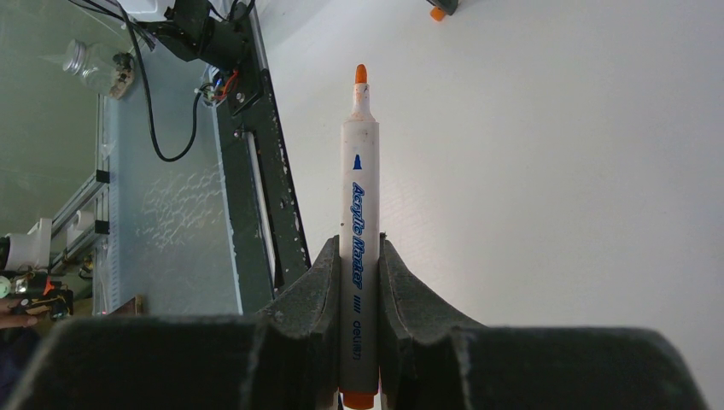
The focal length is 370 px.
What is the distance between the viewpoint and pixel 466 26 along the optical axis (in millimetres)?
361

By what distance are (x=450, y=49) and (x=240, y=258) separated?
1.174 ft

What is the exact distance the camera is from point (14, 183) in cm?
152.5

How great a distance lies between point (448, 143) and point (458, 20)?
130 mm

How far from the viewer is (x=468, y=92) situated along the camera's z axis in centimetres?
34.7

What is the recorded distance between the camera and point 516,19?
33.3 cm

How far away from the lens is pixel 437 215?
1.126 ft

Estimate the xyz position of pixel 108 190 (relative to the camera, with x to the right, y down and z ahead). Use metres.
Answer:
(-0.553, -0.033, 0.787)

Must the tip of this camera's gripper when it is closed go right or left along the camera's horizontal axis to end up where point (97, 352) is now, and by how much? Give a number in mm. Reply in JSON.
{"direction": "left", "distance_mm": 22}

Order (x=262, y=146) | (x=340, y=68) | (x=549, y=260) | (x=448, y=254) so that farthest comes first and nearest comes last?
(x=262, y=146) → (x=340, y=68) → (x=448, y=254) → (x=549, y=260)

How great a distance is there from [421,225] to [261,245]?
0.221 metres

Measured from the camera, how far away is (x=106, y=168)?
0.813 m

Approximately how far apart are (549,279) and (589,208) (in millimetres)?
61

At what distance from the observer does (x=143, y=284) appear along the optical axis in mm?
628

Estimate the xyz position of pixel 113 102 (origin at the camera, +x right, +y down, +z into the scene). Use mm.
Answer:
(-597, -242, 863)

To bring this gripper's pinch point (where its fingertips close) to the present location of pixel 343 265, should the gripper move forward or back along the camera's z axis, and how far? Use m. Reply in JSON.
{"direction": "back", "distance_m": 0.038}

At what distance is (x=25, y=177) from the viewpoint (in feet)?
5.028

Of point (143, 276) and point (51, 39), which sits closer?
point (143, 276)

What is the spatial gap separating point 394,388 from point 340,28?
0.474 meters

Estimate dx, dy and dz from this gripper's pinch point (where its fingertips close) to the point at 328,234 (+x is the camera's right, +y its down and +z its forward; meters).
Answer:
(-0.040, 0.016, 0.265)

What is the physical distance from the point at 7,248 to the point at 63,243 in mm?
106

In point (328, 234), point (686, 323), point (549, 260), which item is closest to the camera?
point (686, 323)

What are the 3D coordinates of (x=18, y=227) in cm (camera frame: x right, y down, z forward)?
(-156.9, 10.1, 164.9)

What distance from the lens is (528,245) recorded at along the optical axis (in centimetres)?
29.3

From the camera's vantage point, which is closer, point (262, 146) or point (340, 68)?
point (340, 68)

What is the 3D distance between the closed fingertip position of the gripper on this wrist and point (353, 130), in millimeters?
53

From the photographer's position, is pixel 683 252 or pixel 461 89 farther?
pixel 461 89
